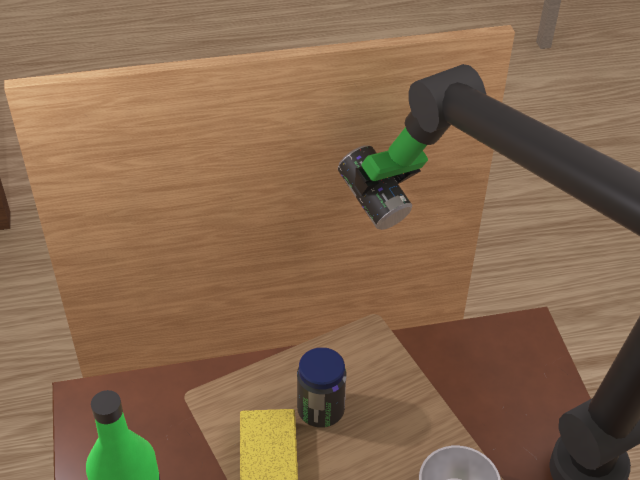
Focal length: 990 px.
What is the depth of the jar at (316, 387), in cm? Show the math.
True span ~ 6.2 cm
Opposite edges: (297, 387), (345, 387)
Span in the image = 345 - 297 = 48 px
Depth = focal length * true span / span in the image = 990 * 6.2 / 48 = 127.9 cm
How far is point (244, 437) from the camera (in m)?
1.283
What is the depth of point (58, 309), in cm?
233.4
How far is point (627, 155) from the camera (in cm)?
274.3
